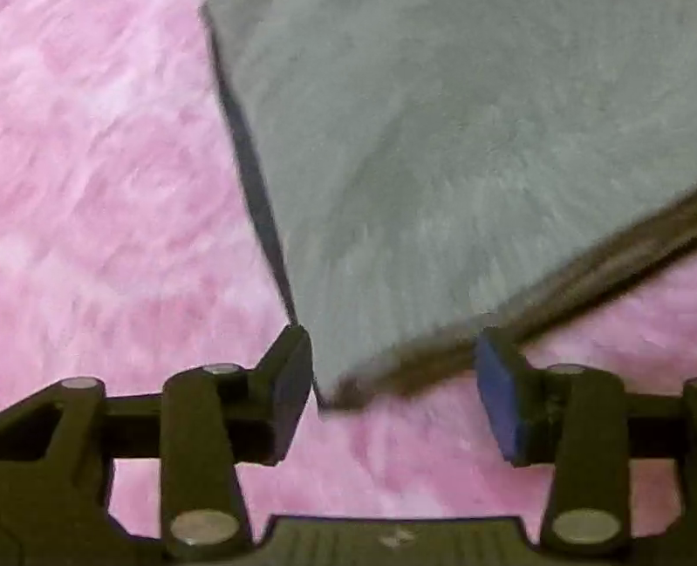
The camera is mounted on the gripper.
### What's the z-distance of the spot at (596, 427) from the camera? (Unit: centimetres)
roughly 8.3cm

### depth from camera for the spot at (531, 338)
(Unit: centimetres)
roughly 26.8cm

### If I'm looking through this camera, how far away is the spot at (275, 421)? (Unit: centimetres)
roughly 10.7cm

